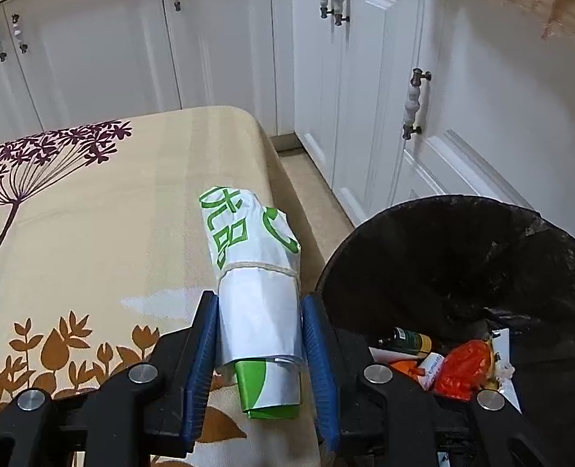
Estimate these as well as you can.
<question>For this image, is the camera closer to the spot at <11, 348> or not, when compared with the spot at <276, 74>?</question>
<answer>Yes.</answer>
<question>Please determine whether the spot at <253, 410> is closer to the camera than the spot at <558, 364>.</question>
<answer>Yes.</answer>
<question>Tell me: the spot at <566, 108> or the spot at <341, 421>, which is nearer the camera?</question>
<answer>The spot at <341, 421> is closest.</answer>
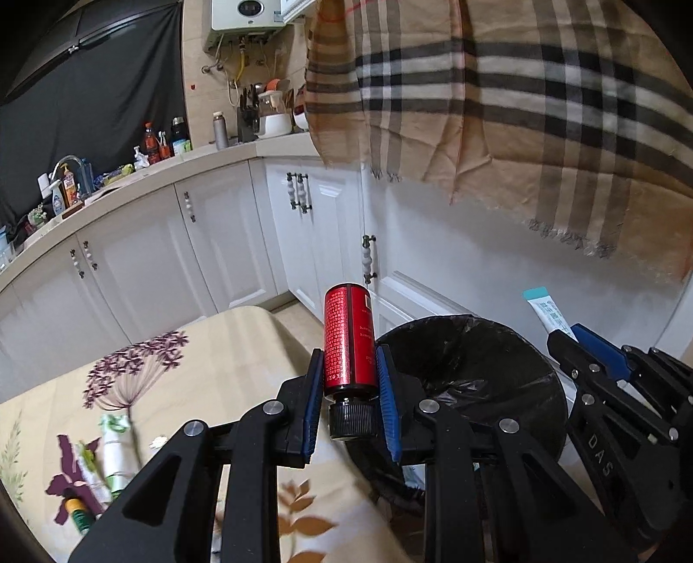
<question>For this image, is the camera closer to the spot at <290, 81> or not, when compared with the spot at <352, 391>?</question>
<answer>No.</answer>
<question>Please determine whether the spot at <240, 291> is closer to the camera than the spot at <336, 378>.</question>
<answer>No.</answer>
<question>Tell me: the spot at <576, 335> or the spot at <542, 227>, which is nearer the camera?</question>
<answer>The spot at <576, 335> is closest.</answer>
